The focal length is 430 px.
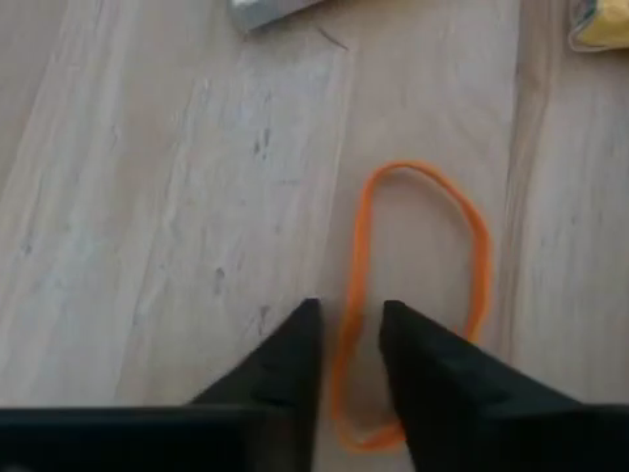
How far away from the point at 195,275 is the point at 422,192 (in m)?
0.048

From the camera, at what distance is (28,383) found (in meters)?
0.084

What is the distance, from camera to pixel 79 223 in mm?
94

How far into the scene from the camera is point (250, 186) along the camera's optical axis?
8.7cm

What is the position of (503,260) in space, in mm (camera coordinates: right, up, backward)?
(37, -5, -83)

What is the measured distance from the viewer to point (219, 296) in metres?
0.083

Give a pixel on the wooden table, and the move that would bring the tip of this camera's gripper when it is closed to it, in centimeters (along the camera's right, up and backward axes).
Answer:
[115,224], offset (-5.4, 2.3, 1.5)

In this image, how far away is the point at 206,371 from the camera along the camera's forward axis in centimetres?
8.2

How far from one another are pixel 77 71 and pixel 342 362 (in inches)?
3.49

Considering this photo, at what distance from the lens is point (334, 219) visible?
8.5 centimetres

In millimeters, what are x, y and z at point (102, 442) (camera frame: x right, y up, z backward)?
(-17, -17, -34)

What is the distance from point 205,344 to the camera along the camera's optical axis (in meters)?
0.083

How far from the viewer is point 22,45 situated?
9.9cm

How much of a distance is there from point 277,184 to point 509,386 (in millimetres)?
55

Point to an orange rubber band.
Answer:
[477,268]
